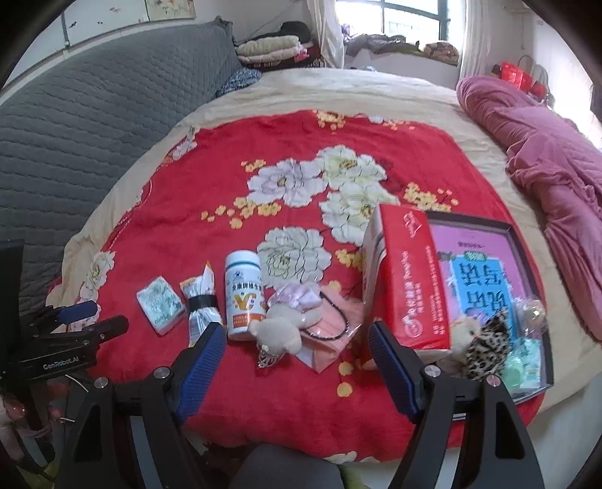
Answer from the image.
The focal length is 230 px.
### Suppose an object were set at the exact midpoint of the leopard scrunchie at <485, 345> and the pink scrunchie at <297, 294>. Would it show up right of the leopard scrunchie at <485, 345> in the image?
no

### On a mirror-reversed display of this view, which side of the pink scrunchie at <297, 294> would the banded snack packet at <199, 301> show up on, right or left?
right

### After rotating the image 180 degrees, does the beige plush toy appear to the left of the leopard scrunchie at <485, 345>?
no

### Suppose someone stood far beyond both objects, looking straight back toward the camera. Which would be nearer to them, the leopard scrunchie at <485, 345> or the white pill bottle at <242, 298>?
the white pill bottle

